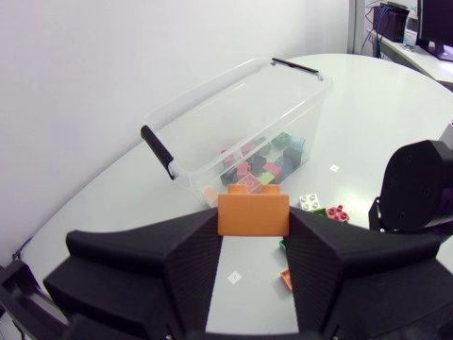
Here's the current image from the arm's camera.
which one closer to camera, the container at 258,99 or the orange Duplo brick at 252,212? the orange Duplo brick
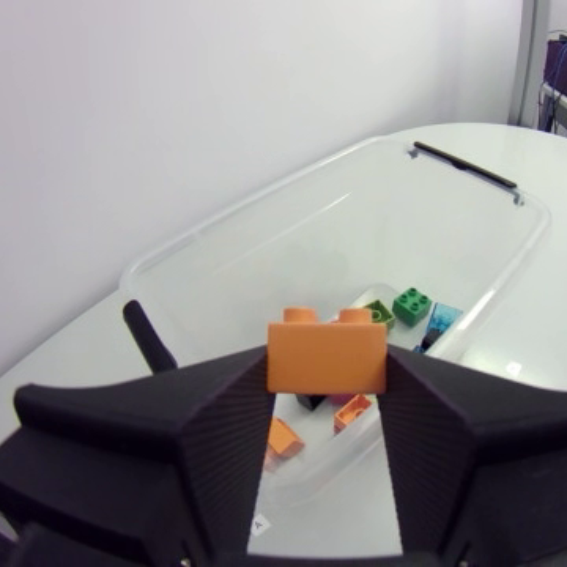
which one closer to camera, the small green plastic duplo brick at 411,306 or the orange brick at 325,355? the orange brick
